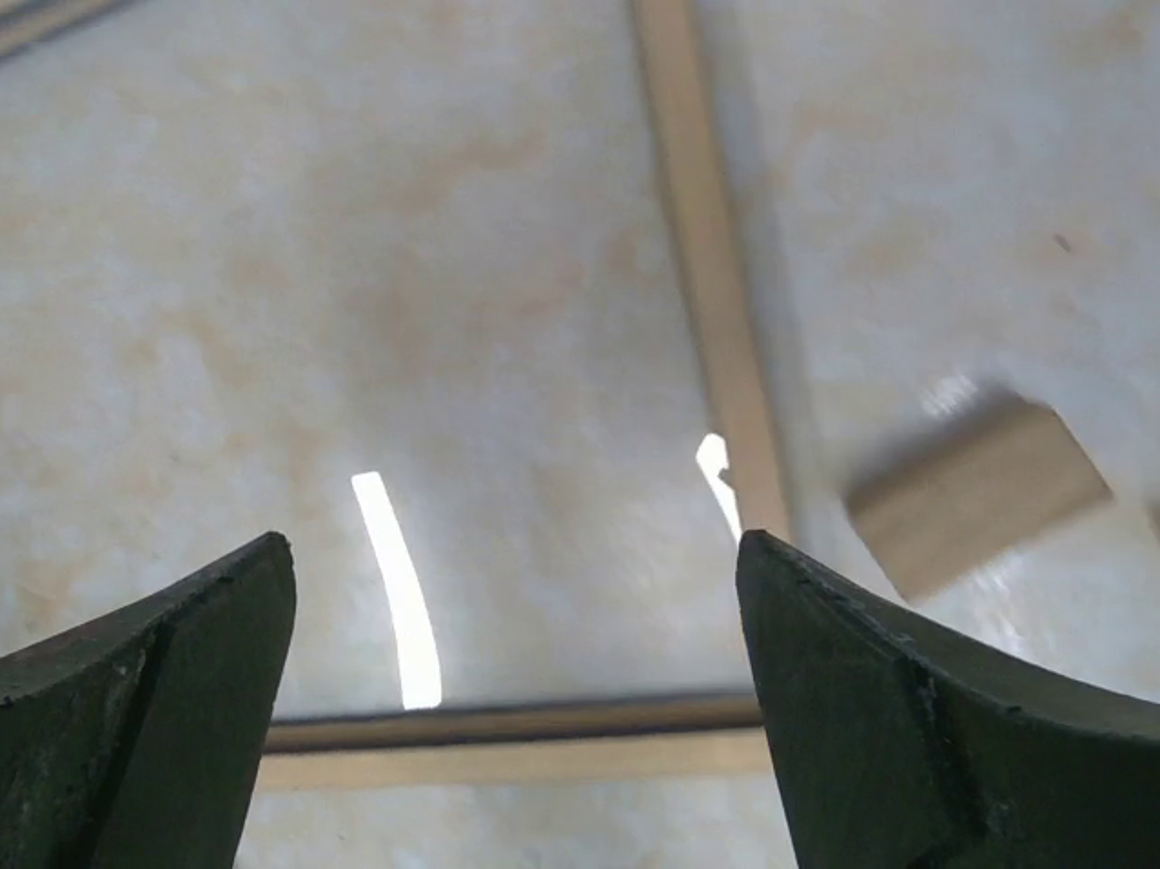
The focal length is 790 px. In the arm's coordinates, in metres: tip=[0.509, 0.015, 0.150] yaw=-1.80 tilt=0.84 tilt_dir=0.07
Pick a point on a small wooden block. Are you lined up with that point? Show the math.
Small wooden block: at (986, 488)
Spot straight below the gripper: (638, 469)
Error right in the picture: about 0.102 m
Error up in the picture: about 0.002 m
Picture right, in the arm's axes = (cos(yaw), sin(yaw)) = (cos(-1.80), sin(-1.80)) = (-0.227, -0.974)
Picture up, in the arm's axes = (-sin(yaw), cos(yaw)) = (0.974, -0.227)
Move = error right * picture right + error up * picture up = 0.102 * (-0.227, -0.974) + 0.002 * (0.974, -0.227) = (-0.021, -0.100) m
Goal = tip + move = (0.509, 0.015) + (-0.021, -0.100) = (0.488, -0.085) m
Length of the move = sqrt((-0.021)^2 + (-0.100)^2) = 0.102 m
Lined up (within 0.02 m)? 0.102 >= 0.02, so no
